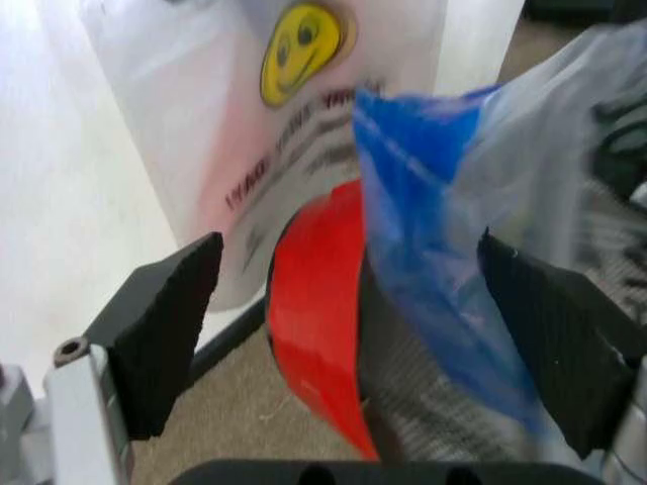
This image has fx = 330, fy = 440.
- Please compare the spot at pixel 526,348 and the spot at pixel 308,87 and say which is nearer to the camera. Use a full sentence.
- The nearer to the camera, of the spot at pixel 526,348 and the spot at pixel 308,87, is the spot at pixel 526,348.
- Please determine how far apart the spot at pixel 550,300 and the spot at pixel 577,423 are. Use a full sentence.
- The distance from the spot at pixel 550,300 to the spot at pixel 577,423 is 0.9 inches.
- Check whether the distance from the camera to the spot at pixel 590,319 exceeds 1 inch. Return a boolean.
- true
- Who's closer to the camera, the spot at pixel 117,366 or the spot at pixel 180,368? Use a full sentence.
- Looking at the spot at pixel 117,366 and the spot at pixel 180,368, the camera sits closer to the spot at pixel 117,366.
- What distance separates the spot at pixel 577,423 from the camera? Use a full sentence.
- The z-distance from the camera to the spot at pixel 577,423 is 3.1 inches.
